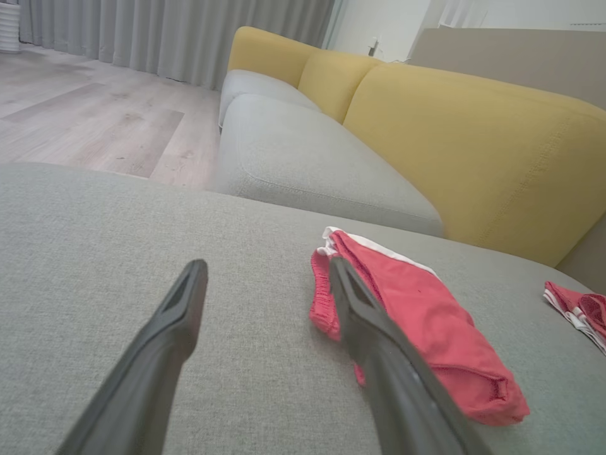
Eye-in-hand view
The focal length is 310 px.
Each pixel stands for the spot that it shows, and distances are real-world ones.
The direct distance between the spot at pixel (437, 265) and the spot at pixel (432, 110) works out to 77 centimeters.
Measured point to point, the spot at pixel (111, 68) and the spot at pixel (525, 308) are 365 centimeters apart.
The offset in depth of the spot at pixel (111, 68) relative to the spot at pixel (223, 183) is 212 centimeters.
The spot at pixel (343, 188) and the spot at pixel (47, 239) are 58 centimeters apart.
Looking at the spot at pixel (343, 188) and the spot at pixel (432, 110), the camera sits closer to the spot at pixel (343, 188).
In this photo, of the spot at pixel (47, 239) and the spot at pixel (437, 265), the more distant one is the spot at pixel (437, 265).
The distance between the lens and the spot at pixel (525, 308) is 42 centimeters.
